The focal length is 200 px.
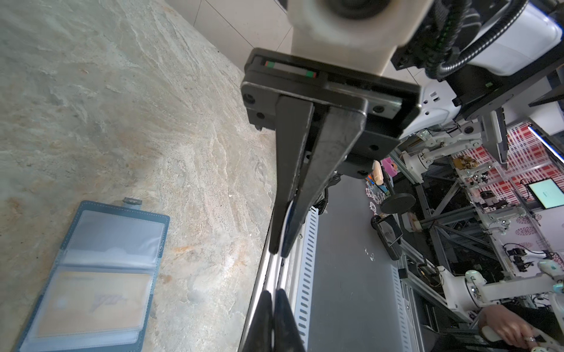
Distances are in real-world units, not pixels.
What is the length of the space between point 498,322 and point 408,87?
92.5cm

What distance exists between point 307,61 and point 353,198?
635 mm

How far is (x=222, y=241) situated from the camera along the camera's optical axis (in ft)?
1.140

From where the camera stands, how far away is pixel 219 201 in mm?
376

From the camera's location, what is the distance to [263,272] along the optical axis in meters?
0.371

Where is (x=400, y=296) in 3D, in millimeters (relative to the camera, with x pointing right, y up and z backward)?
(399, -315, -609)

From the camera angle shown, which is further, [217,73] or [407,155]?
[407,155]

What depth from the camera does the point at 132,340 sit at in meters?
0.229

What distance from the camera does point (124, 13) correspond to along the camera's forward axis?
0.426 metres

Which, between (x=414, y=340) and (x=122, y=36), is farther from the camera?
(x=414, y=340)

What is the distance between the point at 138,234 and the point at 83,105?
213 mm

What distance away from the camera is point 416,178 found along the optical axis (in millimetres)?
1218

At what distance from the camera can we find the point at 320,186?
0.104 m

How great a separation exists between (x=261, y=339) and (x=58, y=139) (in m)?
0.370

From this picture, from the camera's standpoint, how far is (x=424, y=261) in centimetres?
78.1

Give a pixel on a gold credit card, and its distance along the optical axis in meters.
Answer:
(94, 299), 0.219 meters

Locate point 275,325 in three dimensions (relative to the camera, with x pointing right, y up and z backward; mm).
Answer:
(1, -46, -70)

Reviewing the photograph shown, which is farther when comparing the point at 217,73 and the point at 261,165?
the point at 217,73
